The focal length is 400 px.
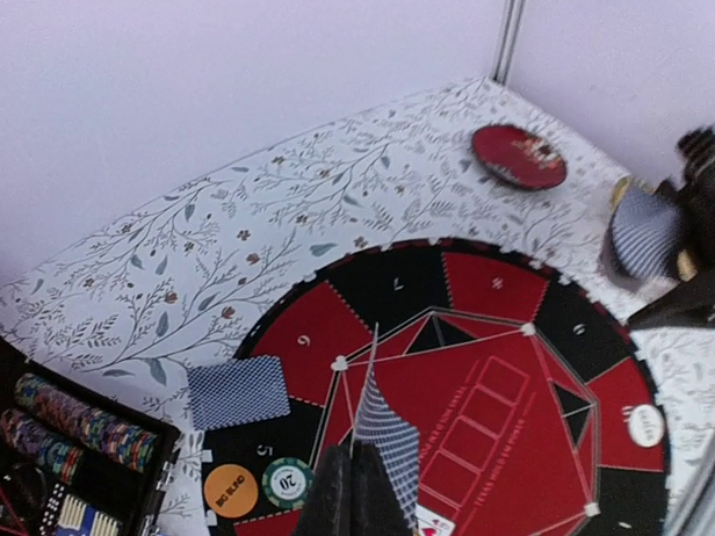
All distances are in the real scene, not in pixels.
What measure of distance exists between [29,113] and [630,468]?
740mm

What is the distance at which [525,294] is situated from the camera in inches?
16.69

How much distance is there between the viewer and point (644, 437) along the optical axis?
12.39 inches

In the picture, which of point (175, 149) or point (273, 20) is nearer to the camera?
point (273, 20)

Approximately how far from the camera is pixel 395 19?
0.531 meters

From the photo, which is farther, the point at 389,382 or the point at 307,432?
the point at 389,382

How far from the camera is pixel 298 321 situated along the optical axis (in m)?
0.398

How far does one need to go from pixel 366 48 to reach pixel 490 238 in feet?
1.132

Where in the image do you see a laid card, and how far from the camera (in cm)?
(237,392), 34.9 cm

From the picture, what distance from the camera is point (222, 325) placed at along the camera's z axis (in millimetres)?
395

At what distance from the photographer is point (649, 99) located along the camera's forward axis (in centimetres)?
52.3

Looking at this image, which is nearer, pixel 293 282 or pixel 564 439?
pixel 564 439

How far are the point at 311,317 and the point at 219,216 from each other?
19.3cm

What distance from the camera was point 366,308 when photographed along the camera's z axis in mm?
410

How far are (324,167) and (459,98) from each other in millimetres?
325

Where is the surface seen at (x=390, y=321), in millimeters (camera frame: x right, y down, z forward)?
(34, 55, 401)

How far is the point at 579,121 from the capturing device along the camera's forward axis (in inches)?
26.47

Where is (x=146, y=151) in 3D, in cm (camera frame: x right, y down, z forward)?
(-27.3, -15.0, 44.8)
